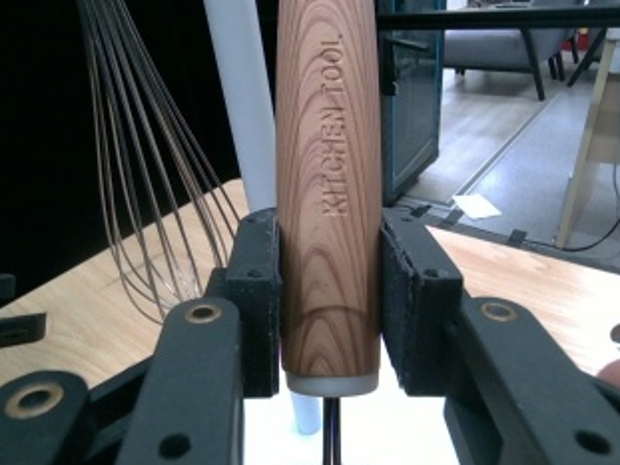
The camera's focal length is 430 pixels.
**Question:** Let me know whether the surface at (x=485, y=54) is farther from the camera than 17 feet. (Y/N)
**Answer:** N

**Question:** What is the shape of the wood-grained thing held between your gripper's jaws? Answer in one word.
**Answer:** Cylindrical

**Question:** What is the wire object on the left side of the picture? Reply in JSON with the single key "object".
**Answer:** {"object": "whisk"}

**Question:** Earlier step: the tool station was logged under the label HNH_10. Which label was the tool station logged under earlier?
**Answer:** It was HNH_10.

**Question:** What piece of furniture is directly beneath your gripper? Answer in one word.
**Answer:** Table

